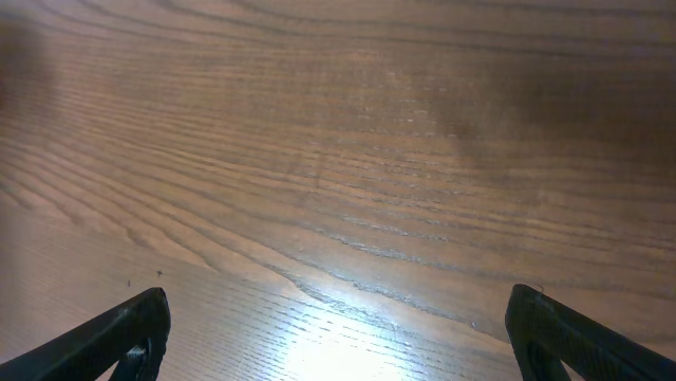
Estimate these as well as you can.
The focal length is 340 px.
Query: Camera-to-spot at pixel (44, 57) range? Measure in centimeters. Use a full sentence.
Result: Seen from the camera, the spot at pixel (44, 57) lies at a depth of 38.0 cm.
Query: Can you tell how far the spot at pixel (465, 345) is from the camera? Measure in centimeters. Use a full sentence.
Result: The spot at pixel (465, 345) appears at a camera distance of 21.3 cm.
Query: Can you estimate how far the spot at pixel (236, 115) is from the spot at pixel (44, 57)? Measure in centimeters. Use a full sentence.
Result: From the spot at pixel (44, 57) to the spot at pixel (236, 115) it is 27.4 cm.
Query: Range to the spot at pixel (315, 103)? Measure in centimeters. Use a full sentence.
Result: In camera coordinates, the spot at pixel (315, 103) has a depth of 26.1 cm.
